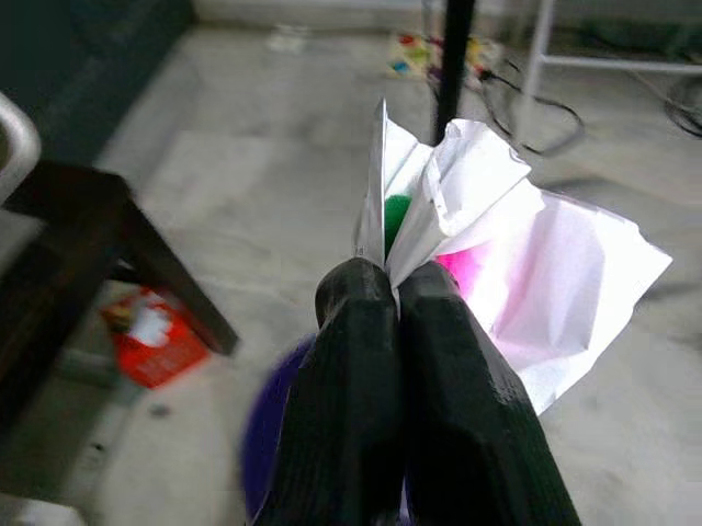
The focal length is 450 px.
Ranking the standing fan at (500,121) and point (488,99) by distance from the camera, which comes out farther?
no standing fan in view
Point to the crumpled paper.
(516,264)
